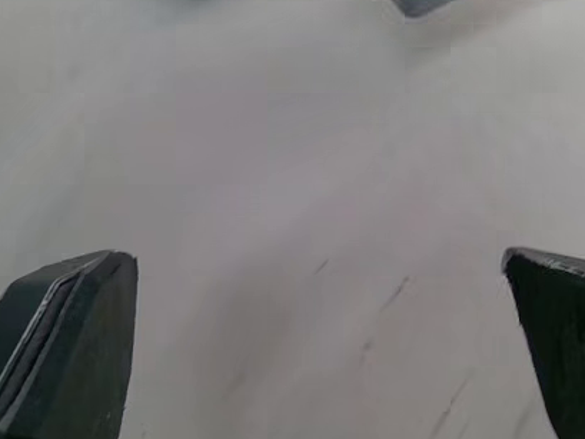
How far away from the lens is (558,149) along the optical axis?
163 mm

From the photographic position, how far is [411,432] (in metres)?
0.130

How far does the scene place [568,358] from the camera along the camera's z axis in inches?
3.20

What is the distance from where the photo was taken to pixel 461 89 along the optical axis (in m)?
0.186

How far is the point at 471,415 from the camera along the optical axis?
0.420ft

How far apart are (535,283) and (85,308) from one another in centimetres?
7.0

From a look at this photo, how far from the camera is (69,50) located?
267 millimetres

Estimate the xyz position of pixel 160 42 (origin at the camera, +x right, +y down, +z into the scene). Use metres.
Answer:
(-0.058, -0.079, 0.251)

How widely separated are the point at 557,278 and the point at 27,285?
3.01 inches

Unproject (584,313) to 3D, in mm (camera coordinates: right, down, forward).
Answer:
(40, 13, 77)

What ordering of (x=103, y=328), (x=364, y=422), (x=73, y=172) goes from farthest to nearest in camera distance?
(x=73, y=172) > (x=364, y=422) > (x=103, y=328)

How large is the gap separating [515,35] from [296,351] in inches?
5.09

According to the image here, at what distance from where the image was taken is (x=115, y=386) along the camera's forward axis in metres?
0.078

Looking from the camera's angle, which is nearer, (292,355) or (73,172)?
(292,355)

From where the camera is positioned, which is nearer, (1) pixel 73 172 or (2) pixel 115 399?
(2) pixel 115 399

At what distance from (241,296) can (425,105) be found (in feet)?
0.286

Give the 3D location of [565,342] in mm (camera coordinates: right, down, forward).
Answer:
(40, 18, 82)

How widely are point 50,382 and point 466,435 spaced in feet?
0.324

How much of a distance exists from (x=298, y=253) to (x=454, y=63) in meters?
0.087

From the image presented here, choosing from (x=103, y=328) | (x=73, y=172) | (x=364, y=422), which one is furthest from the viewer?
(x=73, y=172)

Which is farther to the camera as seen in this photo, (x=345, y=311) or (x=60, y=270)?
(x=345, y=311)

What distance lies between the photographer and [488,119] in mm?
176

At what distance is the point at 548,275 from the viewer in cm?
8.8
